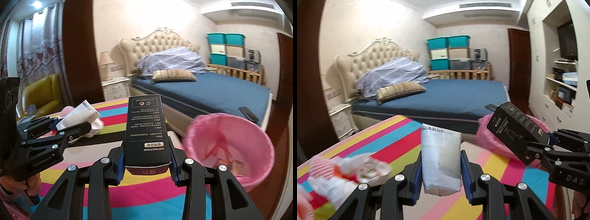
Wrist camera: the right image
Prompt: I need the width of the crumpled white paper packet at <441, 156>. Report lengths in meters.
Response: 0.033 m

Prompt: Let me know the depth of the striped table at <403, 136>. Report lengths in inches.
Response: 14.4 in

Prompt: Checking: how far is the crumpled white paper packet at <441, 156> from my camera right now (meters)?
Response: 0.099 m

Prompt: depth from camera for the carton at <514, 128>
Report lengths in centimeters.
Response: 13.8 cm

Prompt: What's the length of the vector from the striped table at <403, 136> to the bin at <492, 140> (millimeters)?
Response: 255 mm

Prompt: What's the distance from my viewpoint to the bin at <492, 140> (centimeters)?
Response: 28.9 cm

